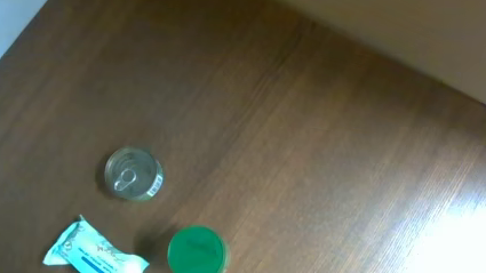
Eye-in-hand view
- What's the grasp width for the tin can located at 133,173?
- 0.082 meters
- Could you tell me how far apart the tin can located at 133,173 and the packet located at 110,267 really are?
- 0.130 meters
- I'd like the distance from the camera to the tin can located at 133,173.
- 0.513 meters
